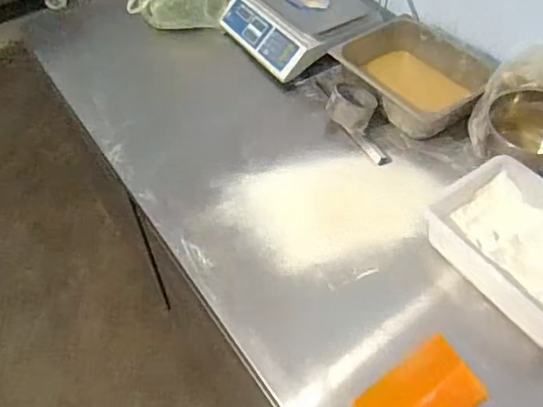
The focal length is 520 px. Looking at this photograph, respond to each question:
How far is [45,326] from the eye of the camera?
184.4 centimetres

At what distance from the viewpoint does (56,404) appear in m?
1.661

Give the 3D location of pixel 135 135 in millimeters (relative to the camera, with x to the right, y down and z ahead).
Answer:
(-320, -163, 1223)

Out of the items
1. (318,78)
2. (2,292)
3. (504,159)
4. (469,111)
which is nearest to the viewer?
(504,159)

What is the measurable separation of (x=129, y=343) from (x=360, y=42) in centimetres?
118.4

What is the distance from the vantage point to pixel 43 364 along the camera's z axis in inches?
69.58

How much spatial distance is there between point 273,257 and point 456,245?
1.066 ft

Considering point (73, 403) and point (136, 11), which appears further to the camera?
point (73, 403)

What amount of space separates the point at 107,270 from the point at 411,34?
128.9 centimetres

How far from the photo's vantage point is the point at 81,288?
1.891m

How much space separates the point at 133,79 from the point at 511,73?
0.900 meters

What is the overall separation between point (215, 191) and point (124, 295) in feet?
2.956

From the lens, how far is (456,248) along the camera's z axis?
933mm

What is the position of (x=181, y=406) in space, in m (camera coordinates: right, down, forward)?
(-0.261, 0.582, 1.580)

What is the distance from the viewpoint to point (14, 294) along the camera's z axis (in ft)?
6.384

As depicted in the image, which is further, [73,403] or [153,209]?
[73,403]

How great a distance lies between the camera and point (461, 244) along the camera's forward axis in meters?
0.922

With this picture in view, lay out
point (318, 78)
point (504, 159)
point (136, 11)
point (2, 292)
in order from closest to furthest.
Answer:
point (504, 159)
point (318, 78)
point (136, 11)
point (2, 292)

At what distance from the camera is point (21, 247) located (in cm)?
204.8

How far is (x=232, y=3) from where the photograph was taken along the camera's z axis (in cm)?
142.0

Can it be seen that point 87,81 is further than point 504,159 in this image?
Yes

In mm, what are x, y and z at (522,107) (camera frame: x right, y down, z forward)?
(543, -210, 1111)

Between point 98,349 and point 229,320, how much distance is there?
3.345 ft
